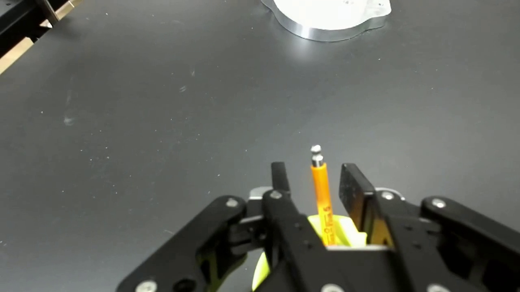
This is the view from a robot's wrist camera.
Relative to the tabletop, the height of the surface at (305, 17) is 1.9 cm.
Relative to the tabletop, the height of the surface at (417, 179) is 0.0 cm.
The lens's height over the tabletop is 26.3 cm.
